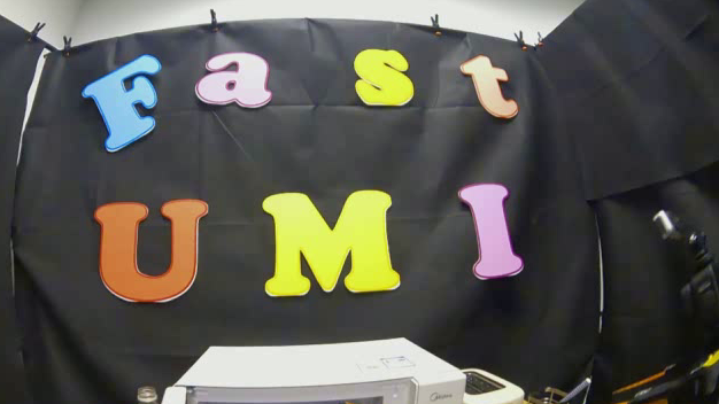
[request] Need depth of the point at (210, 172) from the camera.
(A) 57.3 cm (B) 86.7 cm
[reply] (B)
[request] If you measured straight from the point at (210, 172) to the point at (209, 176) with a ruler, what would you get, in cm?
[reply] 1.1 cm
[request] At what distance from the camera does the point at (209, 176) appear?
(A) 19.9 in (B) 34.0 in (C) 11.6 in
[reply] (B)
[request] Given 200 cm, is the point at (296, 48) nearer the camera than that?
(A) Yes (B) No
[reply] (A)
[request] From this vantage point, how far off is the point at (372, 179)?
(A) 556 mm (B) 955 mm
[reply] (B)
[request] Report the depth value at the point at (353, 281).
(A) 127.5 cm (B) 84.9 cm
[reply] (B)
